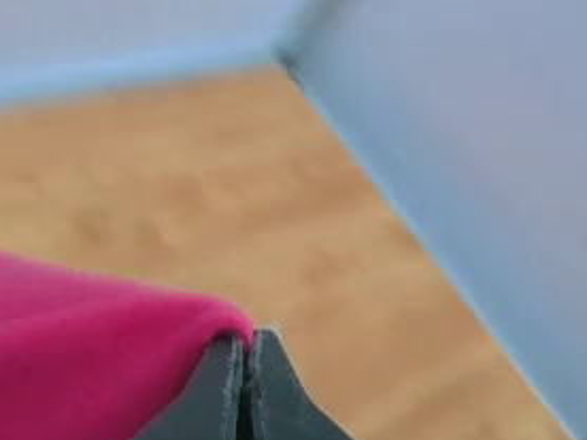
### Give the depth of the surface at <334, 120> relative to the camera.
42.3 inches

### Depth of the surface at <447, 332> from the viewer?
34.6 inches

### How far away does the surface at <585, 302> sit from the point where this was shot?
36.0 inches

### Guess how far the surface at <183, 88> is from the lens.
35.5 inches

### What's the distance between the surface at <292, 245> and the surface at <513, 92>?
11.8 inches

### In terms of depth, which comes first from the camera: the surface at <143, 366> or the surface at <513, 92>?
The surface at <143, 366>

